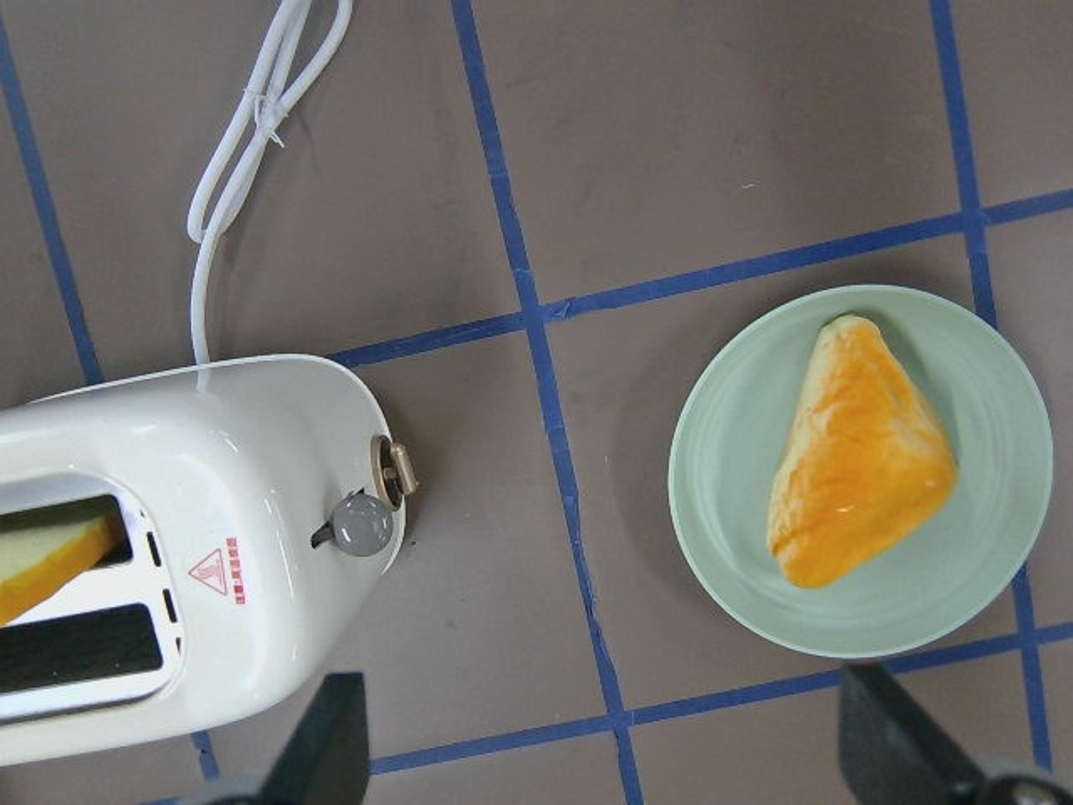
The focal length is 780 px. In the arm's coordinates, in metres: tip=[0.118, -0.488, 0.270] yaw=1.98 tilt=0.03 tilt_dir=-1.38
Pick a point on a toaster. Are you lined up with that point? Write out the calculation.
Toaster: at (185, 487)
Going straight down, the gripper lands at: (579, 465)
Gap right in the image: about -0.141 m
Gap up in the image: about 0.021 m (measured in the arm's xy plane; from this camera angle, the point appears below the landing spot)
Image right, in the arm's axes = (cos(yaw), sin(yaw)) = (cos(1.98), sin(1.98)) = (-0.398, 0.917)
Image up, in the arm's axes = (-sin(yaw), cos(yaw)) = (-0.917, -0.398)
Move = gap right * image right + gap up * image up = -0.141 * (-0.398, 0.917) + 0.021 * (-0.917, -0.398) = (0.037, -0.138) m
New position = tip + move = (0.118, -0.488) + (0.037, -0.138) = (0.155, -0.626) m
Length of the move = sqrt(0.037^2 + (-0.138)^2) = 0.143 m
Lined up (within 0.02 m)? 0.143 >= 0.02, so no
